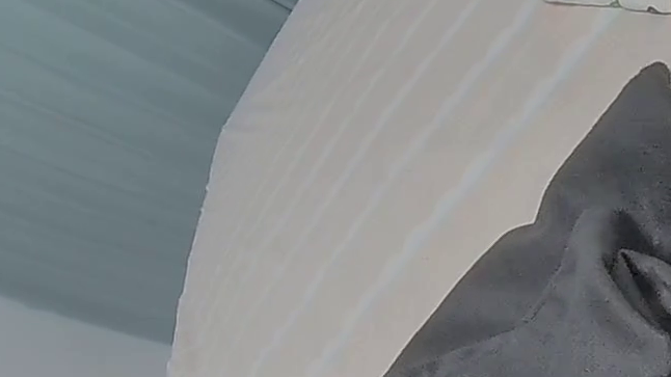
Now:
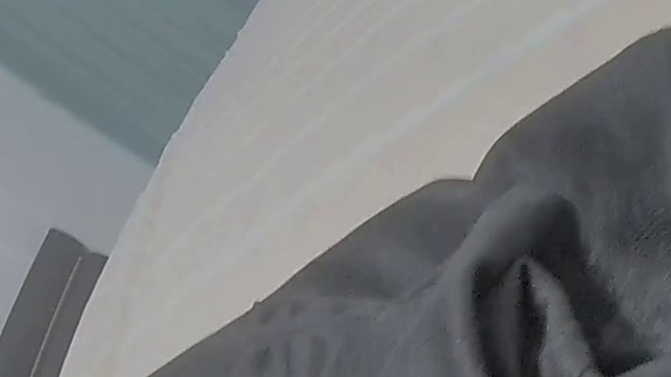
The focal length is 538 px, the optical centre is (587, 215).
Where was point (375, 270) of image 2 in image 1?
[482, 317]
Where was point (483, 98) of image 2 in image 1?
[510, 163]
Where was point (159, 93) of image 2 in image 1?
[138, 270]
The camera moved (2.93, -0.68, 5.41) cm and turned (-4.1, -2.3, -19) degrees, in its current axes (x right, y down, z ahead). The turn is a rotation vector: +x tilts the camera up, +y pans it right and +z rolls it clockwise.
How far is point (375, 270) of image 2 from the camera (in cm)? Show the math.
In image 1: (482, 317)
Lens distortion: too large to triangulate
Depth by eye ≈ 17.2 cm
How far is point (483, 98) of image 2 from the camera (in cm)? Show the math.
In image 1: (510, 163)
Lens distortion: small
With the camera's turn undone = (510, 163) rotated by (4.1, 2.3, 19) degrees = (558, 106)
Parallax in x = 558 - 483 = 75 px
Pixels from centre = 558 - 587 = -29 px
Depth = (focal length * move right - pixels from centre * move ahead) / parallax = (538 * 2.93 - (-29) * 5.41) / 75 = (1576.34 - (-156.89)) / 75 = 1733.23 / 75 = 23.1 cm
